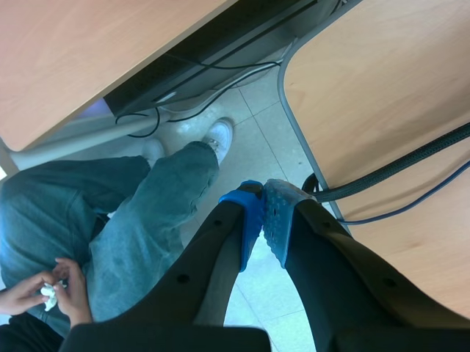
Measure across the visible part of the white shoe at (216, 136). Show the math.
Actual size ≈ 10.2 cm
Opposite edges: (207, 131), (229, 145)
Size in pixels = √((229 − 207)² + (145 − 131)²) = 26 px
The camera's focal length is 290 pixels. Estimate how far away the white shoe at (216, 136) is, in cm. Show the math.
Depth = focal length × actual size / size in pixels = 290 × 10.2 / 26 = 113.8 cm
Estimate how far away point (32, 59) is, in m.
0.411
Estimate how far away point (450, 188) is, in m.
0.351
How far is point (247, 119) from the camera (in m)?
1.113
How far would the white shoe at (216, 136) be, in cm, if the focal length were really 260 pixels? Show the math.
Depth = focal length × actual size / size in pixels = 260 × 10.2 / 26 = 102.0 cm
